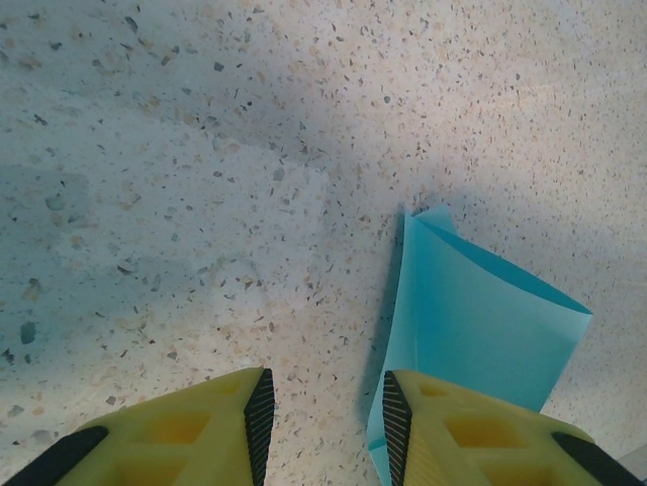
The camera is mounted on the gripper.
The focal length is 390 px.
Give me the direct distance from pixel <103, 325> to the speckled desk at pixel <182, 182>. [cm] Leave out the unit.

4.7

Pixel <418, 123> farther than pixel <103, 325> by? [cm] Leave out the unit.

7.0

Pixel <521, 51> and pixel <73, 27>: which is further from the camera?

pixel <521, 51>

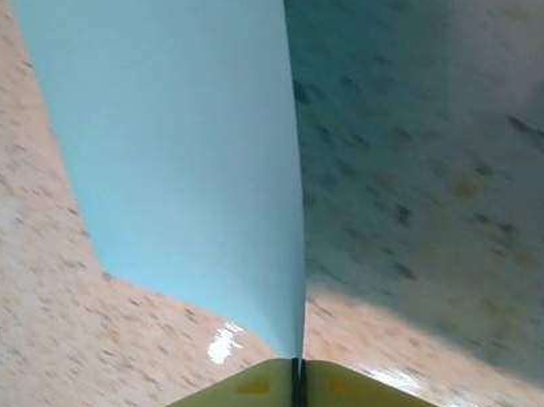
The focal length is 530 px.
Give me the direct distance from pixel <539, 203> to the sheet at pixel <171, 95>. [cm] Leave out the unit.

7.2

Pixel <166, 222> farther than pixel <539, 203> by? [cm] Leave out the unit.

5.2

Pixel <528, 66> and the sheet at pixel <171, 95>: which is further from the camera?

sheet at pixel <171, 95>

